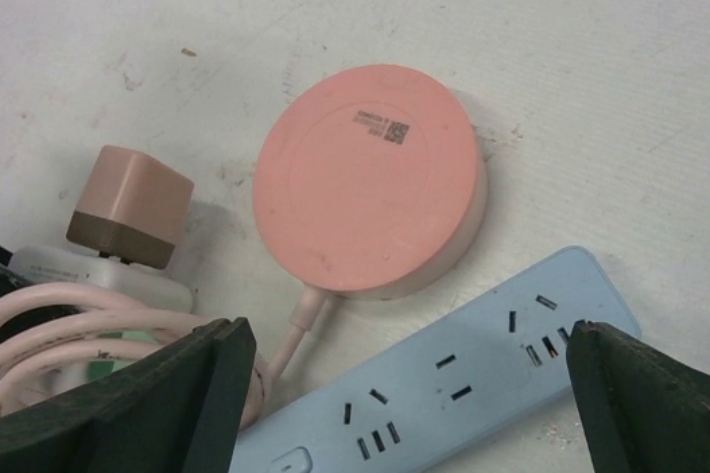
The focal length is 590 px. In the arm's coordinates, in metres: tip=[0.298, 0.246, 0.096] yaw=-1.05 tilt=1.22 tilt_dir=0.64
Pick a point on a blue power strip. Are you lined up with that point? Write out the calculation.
Blue power strip: pixel (465, 376)
Going straight down, the gripper lands at: (467, 369)
Gap right in the image ≈ -0.001 m
Gap up in the image ≈ -0.003 m
Image right, in the arm's axes = (cos(yaw), sin(yaw)) = (cos(-1.05), sin(-1.05)) = (0.498, -0.867)
Image up, in the arm's axes = (-sin(yaw), cos(yaw)) = (0.867, 0.498)
Move = gap right × image right + gap up × image up = -0.001 × (0.498, -0.867) + (-0.003) × (0.867, 0.498) = (-0.003, -0.001) m
Goal = tip + move = (0.298, 0.246) + (-0.003, -0.001) = (0.295, 0.245) m
Length of the move = √((-0.003)² + (-0.001)²) = 0.003 m
Lined up (within 0.02 m)? 0.003 < 0.02, so yes
